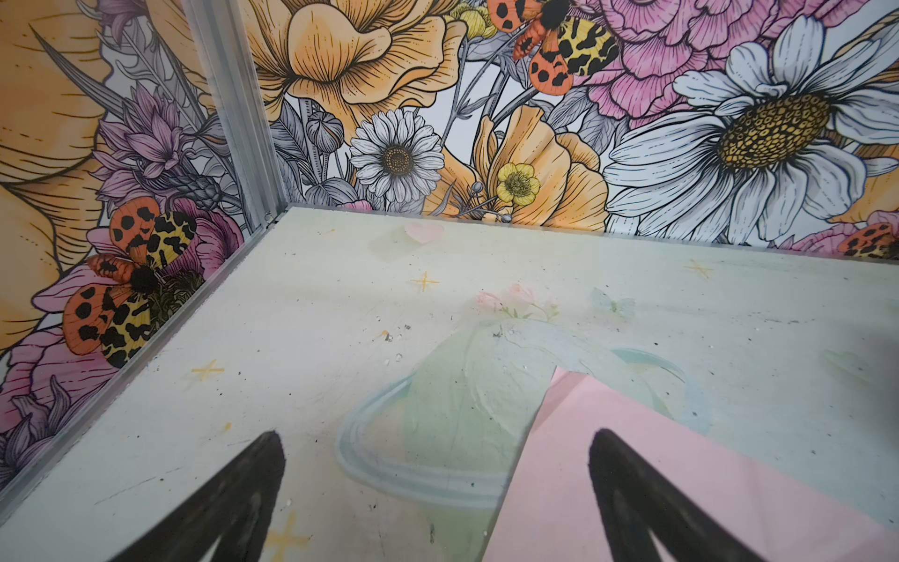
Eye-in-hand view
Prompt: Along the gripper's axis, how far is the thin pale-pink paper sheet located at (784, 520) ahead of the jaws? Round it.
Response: Roughly 4 cm.

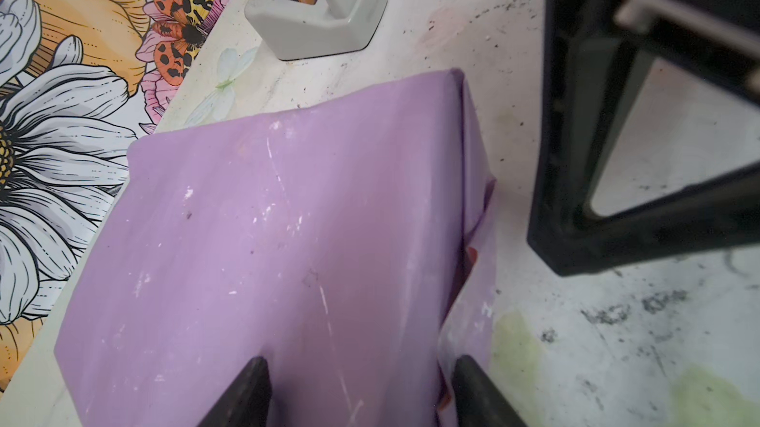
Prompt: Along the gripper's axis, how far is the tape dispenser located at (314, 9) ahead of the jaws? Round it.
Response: Roughly 23 cm.

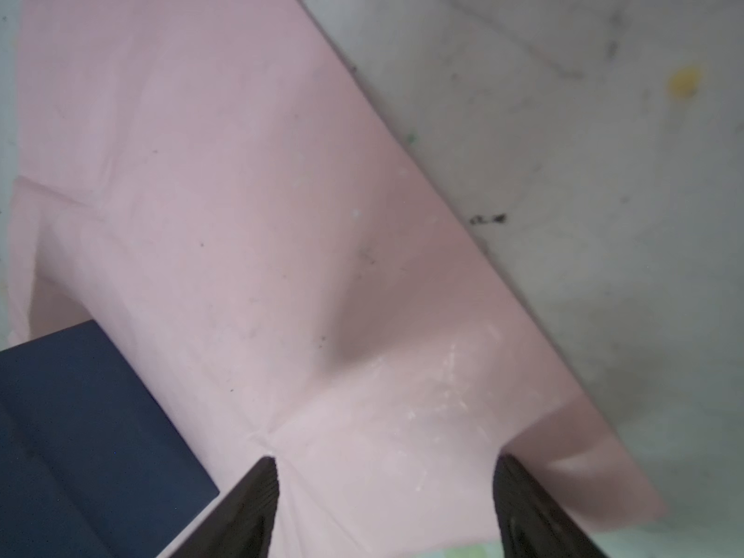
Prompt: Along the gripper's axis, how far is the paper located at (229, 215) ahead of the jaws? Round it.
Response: Roughly 5 cm.

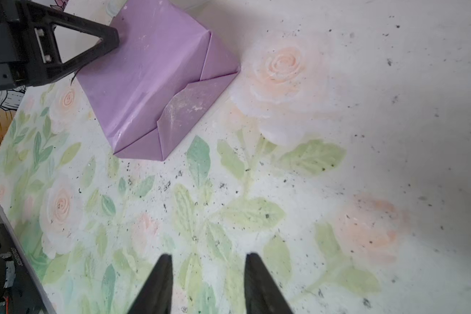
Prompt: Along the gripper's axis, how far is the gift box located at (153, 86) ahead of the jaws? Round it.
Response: Roughly 15 cm.

